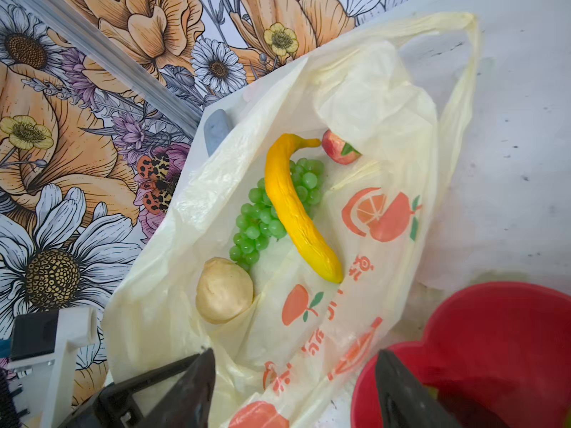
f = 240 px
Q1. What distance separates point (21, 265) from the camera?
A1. 0.445 m

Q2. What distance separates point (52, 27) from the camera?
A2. 0.512 m

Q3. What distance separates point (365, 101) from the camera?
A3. 0.196 m

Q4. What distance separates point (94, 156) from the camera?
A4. 0.545 m

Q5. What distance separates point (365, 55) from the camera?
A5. 0.187 m

